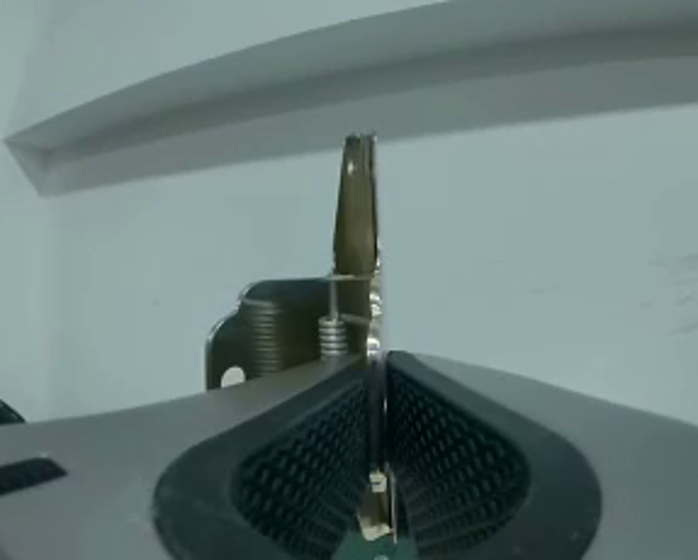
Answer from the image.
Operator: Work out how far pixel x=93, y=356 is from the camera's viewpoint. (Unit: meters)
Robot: 0.922 m.
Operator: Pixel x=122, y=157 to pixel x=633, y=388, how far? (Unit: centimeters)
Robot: 122.6 cm.
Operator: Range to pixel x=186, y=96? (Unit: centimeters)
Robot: 71.2 cm.
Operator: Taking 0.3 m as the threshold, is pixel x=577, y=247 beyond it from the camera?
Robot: Yes.
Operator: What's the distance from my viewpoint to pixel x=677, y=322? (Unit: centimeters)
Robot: 48.7 cm.
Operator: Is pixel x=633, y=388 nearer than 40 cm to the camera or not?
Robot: No.
